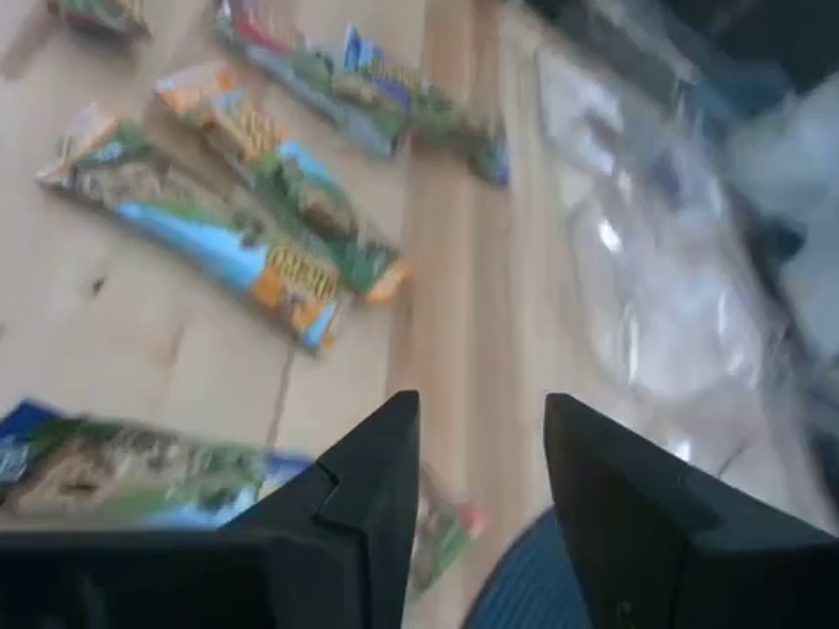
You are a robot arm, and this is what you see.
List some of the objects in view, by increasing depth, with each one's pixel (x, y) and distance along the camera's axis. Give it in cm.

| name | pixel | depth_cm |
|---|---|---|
| snack bar wrapper | [106, 161] | 21.9 |
| snack bar wrapper | [445, 527] | 23.5 |
| dark blue round object | [534, 584] | 25.5 |
| snack bar wrapper | [304, 198] | 26.3 |
| snack bar wrapper | [434, 118] | 35.8 |
| clear plastic bag | [675, 314] | 44.8 |

